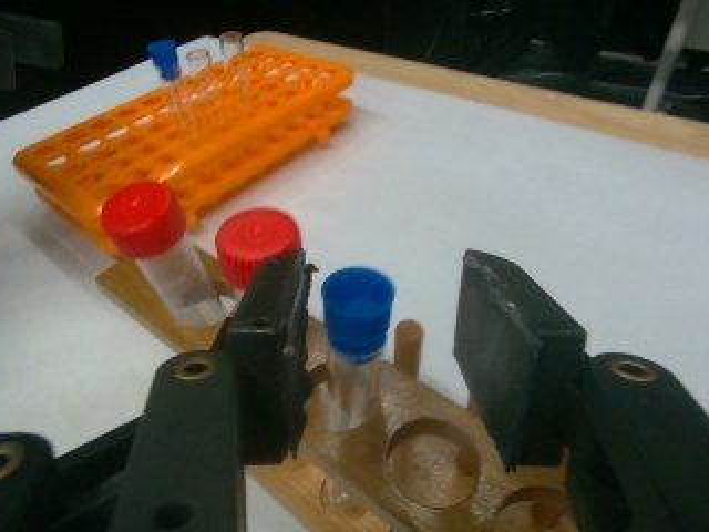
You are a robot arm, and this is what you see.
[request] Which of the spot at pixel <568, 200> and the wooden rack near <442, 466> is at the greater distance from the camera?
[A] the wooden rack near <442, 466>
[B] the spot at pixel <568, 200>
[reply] B
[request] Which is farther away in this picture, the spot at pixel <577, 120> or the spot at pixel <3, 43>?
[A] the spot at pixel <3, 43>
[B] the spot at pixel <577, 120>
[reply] B
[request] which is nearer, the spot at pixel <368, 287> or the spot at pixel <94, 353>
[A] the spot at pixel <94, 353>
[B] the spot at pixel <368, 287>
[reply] B
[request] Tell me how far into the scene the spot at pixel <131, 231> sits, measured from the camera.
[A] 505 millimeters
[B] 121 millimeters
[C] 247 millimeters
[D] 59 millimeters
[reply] B
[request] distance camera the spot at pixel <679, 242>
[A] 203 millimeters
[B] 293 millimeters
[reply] B
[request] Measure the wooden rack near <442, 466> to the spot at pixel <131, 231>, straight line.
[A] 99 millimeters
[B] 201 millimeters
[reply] A
